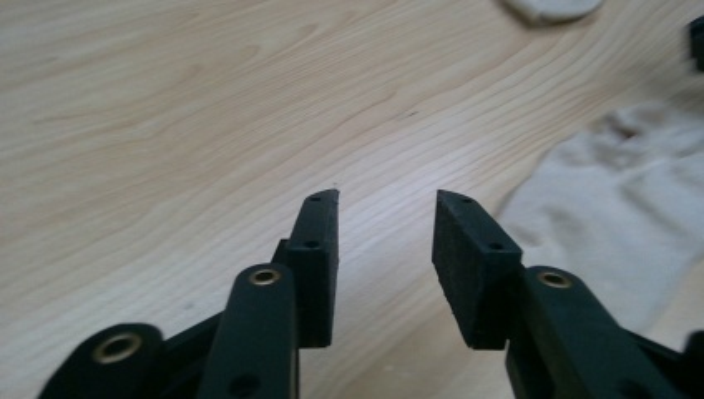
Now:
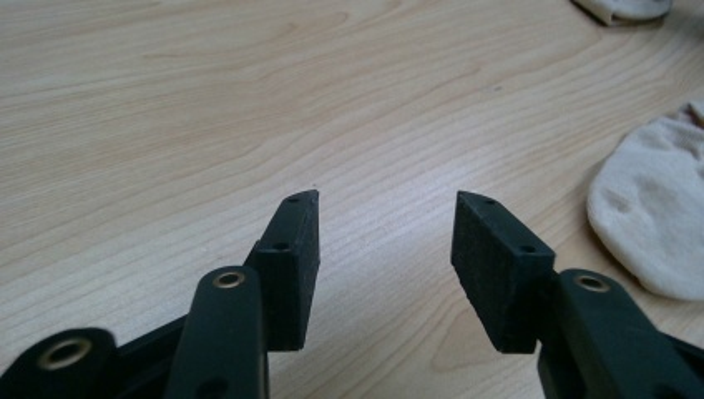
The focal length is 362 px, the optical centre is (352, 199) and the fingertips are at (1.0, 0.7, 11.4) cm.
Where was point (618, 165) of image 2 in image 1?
[529, 194]
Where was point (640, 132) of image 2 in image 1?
[560, 148]
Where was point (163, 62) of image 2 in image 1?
[52, 125]
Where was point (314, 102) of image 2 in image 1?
[211, 154]
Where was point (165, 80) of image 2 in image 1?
[51, 147]
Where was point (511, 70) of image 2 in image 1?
[429, 91]
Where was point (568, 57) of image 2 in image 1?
[493, 67]
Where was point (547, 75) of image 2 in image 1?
[467, 92]
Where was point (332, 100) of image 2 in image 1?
[231, 150]
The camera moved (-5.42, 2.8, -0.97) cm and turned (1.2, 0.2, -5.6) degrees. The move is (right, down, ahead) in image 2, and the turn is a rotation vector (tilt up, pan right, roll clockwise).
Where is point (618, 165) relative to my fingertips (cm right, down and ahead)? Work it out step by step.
In image 1: (529, 194)
Lens distortion: small
Corrected for the turn = (529, 194) rotated by (-1.2, -0.2, 5.6) degrees = (527, 219)
Disparity in x = 527 - 618 = -91 px
Pixels from centre = 527 - 352 = 175 px
Depth = (focal length * move right - pixels from centre * move ahead) / disparity = (362 * (-5.42) - 175 * (-0.97)) / (-91) = (-1962.04 - (-169.75)) / (-91) = -1792.29 / (-91) = 19.7 cm
Right of the camera: about 14.7 cm
Down from the camera: about -1.9 cm
From the fingertips = (right, down, depth) - fingertips = (14.7, -1.9, 19.7) - (1.0, 0.7, 11.4) = (13.7, -2.6, 8.3) cm
Is that point where the fingertips would close? no
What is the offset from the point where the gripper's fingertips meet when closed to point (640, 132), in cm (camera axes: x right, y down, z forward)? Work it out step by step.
In image 1: (560, 148)
Lens distortion: small
Corrected for the turn = (560, 148) rotated by (-1.2, -0.2, 5.6) degrees = (561, 176)
Disparity in x = 561 - 640 = -79 px
Pixels from centre = 561 - 352 = 209 px
Depth = (focal length * move right - pixels from centre * move ahead) / disparity = (362 * (-5.42) - 209 * (-0.97)) / (-79) = (-1962.04 - (-202.73)) / (-79) = -1759.31 / (-79) = 22.3 cm
Right of the camera: about 18.0 cm
Down from the camera: about -4.2 cm
From the fingertips = (right, down, depth) - fingertips = (18.0, -4.2, 22.3) - (1.0, 0.7, 11.4) = (17.0, -4.9, 10.9) cm
Is that point where the fingertips would close? no
